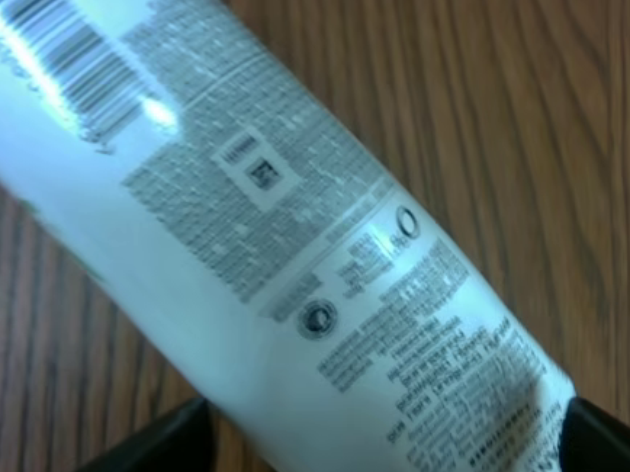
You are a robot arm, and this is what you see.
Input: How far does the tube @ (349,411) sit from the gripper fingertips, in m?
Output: approx. 0.011 meters
